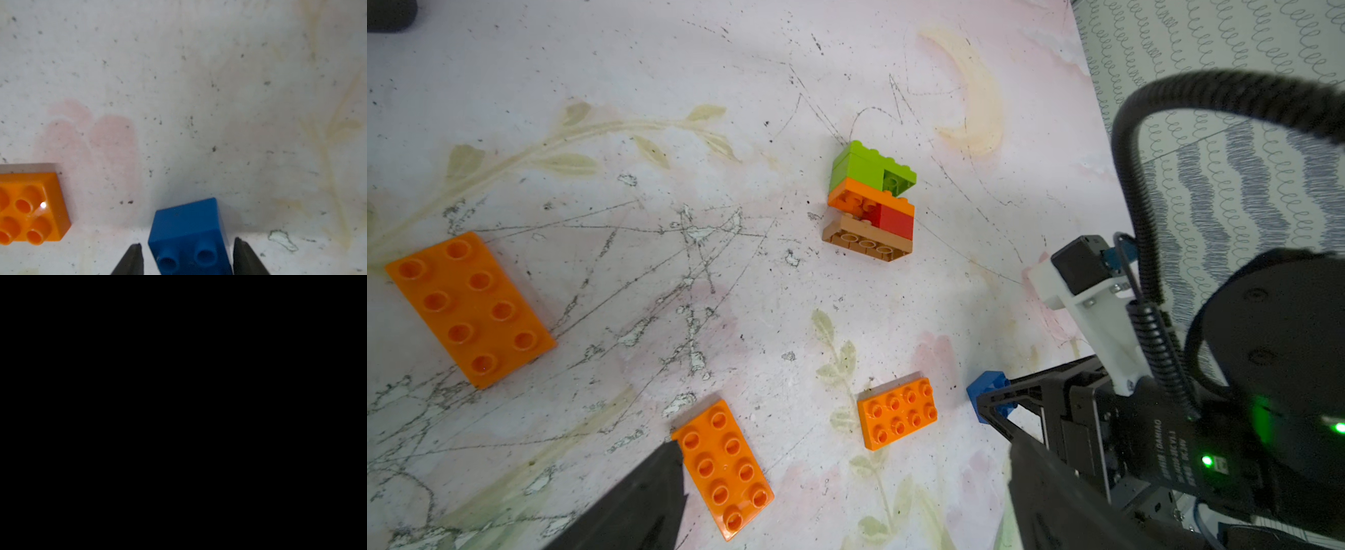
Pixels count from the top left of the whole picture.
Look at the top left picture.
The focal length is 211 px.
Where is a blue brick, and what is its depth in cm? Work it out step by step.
Pixel: (190, 237)
Edges: (154, 259), (224, 243)
Span in pixels = √((224 − 154)² + (259 − 243)²) = 72 px
Actual span ≈ 2.9 cm
Distance = focal length × actual span / span in pixels = 211 × 2.9 / 72 = 8.5 cm
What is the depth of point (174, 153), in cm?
9.7
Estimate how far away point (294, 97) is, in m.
0.086
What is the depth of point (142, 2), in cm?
7.8
